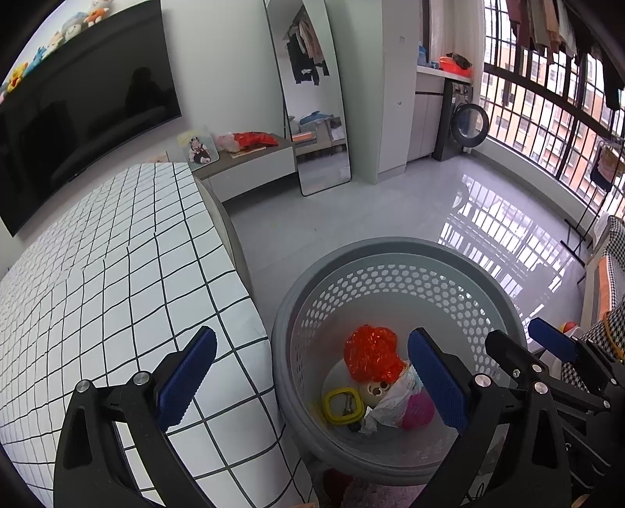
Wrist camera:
Q1. distance from camera to the grey perforated basket at (394, 250)? No need to be exact.
A1. 280 mm.

Q2. Find the white grid cloth. Give the pixel, then the depth in millimetres.
A2. (116, 274), 226 mm

Q3. Find which of pixel (390, 173) and the crumpled red plastic bag at (371, 353) lies farther from the camera.
A3. Pixel (390, 173).

Q4. In three-dimensional space, how far apart are the white wrapper at (394, 398) and pixel (294, 457)? No need to be exact.
A4. 242 mm.

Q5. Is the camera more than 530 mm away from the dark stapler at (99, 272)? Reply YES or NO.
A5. Not visible.

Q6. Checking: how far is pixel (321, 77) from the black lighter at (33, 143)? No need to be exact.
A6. Black lighter not found.

